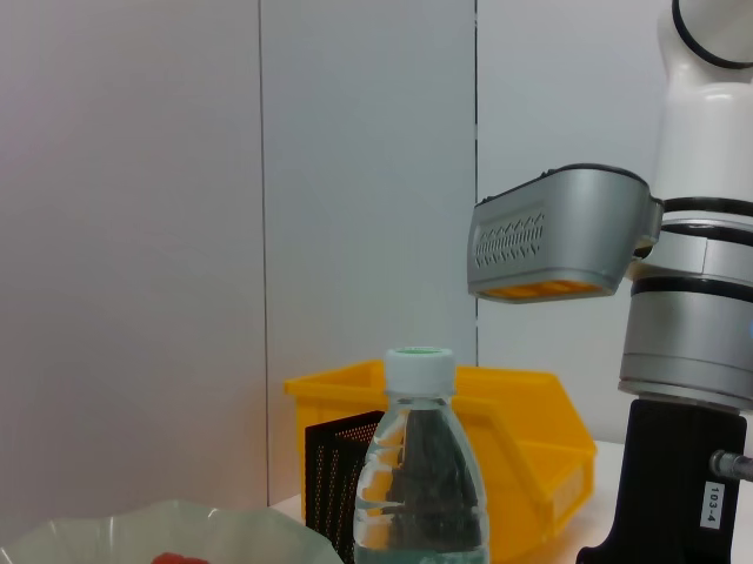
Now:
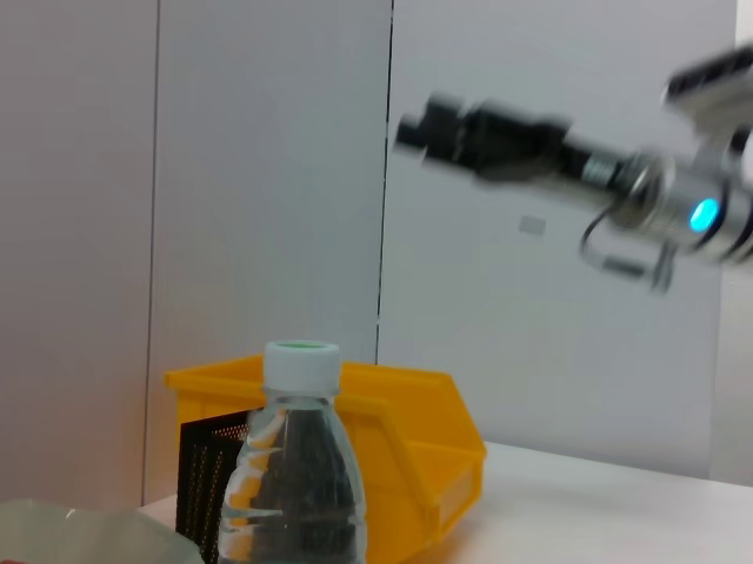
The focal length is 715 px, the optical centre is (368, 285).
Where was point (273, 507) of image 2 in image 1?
[402, 499]
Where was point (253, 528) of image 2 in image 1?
[386, 518]
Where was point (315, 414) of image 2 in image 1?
[435, 413]
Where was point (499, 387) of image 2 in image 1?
[605, 384]
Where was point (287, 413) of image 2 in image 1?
[408, 413]
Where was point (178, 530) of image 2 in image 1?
[308, 525]
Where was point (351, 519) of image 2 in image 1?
[474, 510]
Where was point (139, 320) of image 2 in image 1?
[257, 333]
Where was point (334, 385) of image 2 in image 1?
[451, 387]
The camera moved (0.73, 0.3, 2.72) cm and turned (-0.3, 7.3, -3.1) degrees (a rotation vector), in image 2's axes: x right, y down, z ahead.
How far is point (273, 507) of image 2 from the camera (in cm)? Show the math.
In image 1: (402, 499)
Lens distortion: small
Corrected for the turn = (402, 499) rotated by (0.3, -7.3, 3.1) degrees = (299, 495)
Disparity in x = 299 - 273 = 26 px
Pixels from centre = 299 - 368 = -69 px
Depth = (focal length * move right - pixels from centre * move ahead) / disparity = (715 * 0.73 - (-69) * 2.72) / 26 = (521.95 - (-187.68)) / 26 = 709.63 / 26 = 27.3 cm
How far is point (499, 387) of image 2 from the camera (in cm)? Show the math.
In image 1: (605, 384)
Lens distortion: small
Corrected for the turn = (605, 384) rotated by (0.3, -7.3, 3.1) degrees = (502, 387)
Disparity in x = 502 - 499 = 3 px, too small to triangulate
Depth ≈ 90.1 cm
